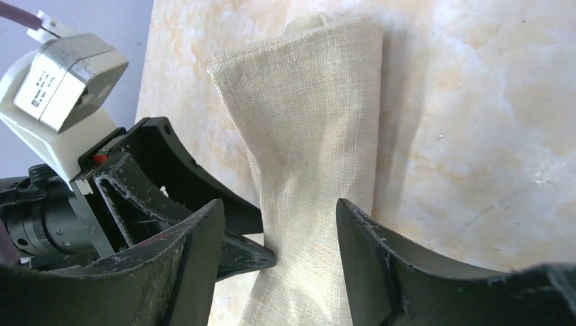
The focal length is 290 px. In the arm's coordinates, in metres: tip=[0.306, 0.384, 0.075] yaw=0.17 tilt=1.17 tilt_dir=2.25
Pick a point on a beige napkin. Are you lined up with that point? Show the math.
Beige napkin: at (297, 81)
Spot straight below the gripper: (329, 202)
Error right in the picture: about 0.002 m
Error up in the picture: about 0.066 m
Picture right, in the arm's axes = (cos(yaw), sin(yaw)) = (cos(0.17), sin(0.17)) = (0.986, 0.169)
Picture up, in the arm's axes = (-sin(yaw), cos(yaw)) = (-0.169, 0.986)
Move = error right * picture right + error up * picture up = 0.002 * (0.986, 0.169) + 0.066 * (-0.169, 0.986) = (-0.009, 0.065) m
New position = tip + move = (0.306, 0.384) + (-0.009, 0.065) = (0.297, 0.449) m
Length of the move = sqrt((-0.009)^2 + 0.065^2) = 0.066 m
Lined up (within 0.02 m)? 0.066 >= 0.02, so no
